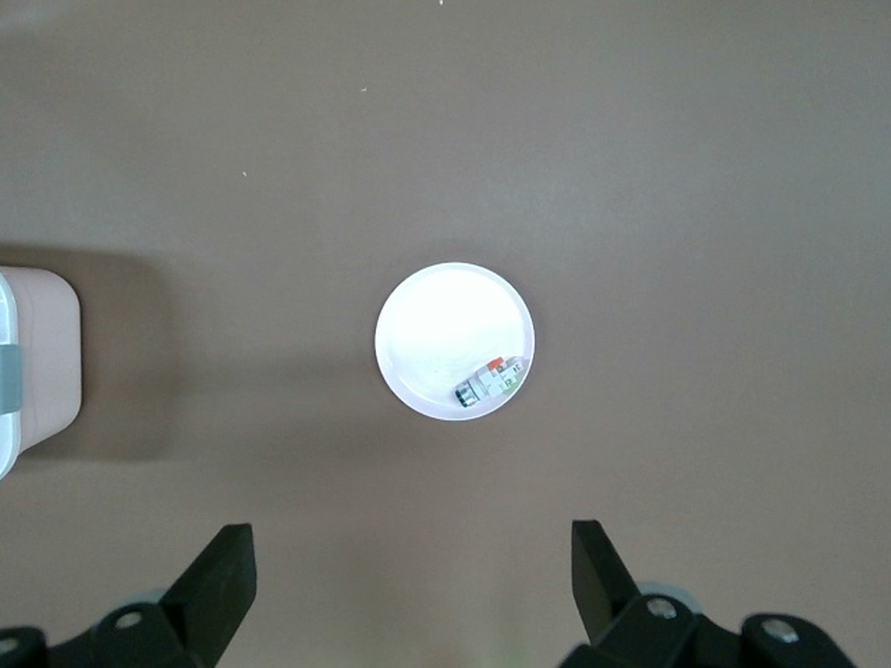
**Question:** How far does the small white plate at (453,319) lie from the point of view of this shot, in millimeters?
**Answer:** 633 mm

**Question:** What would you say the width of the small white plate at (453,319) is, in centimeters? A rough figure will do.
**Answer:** 18 cm

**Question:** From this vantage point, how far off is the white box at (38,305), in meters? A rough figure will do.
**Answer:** 0.55 m

